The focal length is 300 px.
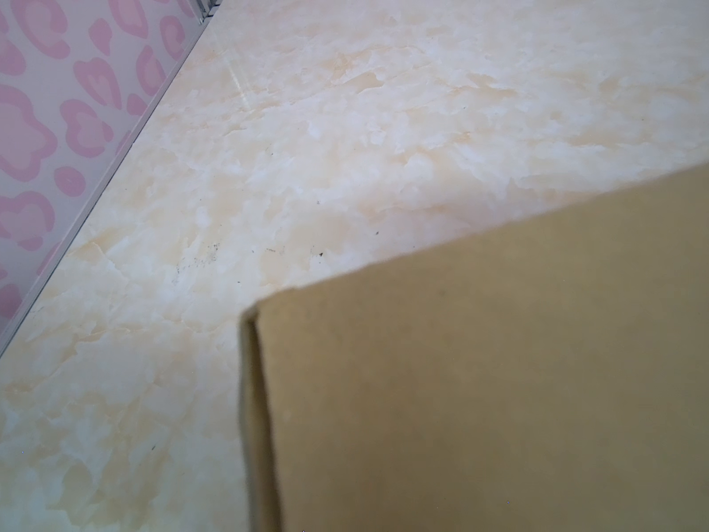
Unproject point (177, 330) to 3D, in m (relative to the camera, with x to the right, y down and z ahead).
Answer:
(-0.141, 0.048, 0.226)

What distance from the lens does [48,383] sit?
22.1 centimetres

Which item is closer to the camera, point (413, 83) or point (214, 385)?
point (214, 385)

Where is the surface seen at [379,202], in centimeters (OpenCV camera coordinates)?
(1.9, -4.9, 25.1)

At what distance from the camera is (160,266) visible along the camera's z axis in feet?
0.833

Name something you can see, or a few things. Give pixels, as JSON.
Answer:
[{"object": "panel", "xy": [514, 369]}]

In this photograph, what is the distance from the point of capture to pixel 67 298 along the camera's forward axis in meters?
0.253

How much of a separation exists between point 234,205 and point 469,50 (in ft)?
0.919

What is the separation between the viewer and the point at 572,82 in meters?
0.277

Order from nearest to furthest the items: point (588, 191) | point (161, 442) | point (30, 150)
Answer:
point (161, 442) → point (588, 191) → point (30, 150)

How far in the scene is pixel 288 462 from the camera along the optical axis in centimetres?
13.6

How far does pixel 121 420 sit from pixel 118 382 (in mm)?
27

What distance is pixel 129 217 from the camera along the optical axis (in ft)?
0.935

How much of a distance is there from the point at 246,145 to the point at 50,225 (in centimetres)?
26.8

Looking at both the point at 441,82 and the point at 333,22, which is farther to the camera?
the point at 333,22

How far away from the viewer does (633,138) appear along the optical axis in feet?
0.803

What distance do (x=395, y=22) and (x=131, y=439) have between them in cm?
46.2

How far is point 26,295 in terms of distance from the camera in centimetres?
31.6
